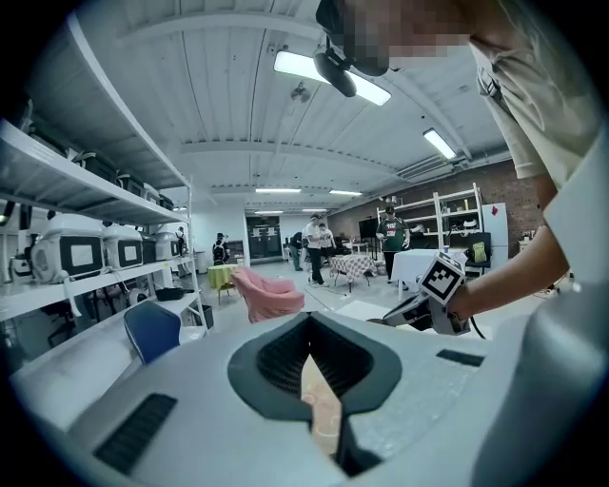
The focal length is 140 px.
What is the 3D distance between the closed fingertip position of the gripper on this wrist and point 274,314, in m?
1.37

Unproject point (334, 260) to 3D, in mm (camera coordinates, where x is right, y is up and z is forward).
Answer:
(638, -403, 3107)

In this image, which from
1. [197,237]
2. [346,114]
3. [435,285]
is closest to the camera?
[435,285]

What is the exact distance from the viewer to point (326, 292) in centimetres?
284.7

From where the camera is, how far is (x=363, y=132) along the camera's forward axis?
208.7cm

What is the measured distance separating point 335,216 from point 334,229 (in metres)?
0.59

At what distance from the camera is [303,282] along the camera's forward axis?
3.65m

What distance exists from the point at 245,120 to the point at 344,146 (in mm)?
1905

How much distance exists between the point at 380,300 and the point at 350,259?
93.4cm

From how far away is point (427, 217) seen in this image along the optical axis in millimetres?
3087

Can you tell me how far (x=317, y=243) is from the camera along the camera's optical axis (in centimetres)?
337.2

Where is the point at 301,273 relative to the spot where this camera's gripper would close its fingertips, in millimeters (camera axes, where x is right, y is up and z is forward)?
(-154, -1011, 4640)

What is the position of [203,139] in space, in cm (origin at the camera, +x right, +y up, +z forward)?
(-171.9, 172.9, 179.8)

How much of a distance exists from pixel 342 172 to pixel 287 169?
4.956 ft

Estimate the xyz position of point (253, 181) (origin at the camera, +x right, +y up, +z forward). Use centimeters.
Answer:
(-148.8, 174.7, 380.6)

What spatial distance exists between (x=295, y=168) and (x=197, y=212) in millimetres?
3472

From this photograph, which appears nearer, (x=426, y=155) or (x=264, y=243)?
(x=426, y=155)

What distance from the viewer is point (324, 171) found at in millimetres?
3627

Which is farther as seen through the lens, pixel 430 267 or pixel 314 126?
pixel 314 126

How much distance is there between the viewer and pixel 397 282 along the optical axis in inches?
112.47

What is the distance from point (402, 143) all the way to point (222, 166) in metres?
3.90

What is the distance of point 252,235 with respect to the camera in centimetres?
516.3

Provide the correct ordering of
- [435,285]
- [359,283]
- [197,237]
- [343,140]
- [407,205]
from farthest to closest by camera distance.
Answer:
[197,237], [407,205], [359,283], [343,140], [435,285]

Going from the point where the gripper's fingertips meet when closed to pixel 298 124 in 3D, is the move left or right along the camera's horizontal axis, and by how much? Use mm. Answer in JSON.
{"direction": "left", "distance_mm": 121}

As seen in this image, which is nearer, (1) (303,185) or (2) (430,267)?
(2) (430,267)

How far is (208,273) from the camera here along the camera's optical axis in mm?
2467

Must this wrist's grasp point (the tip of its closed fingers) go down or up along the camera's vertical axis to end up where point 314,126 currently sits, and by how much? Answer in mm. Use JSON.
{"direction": "up", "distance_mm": 1928}
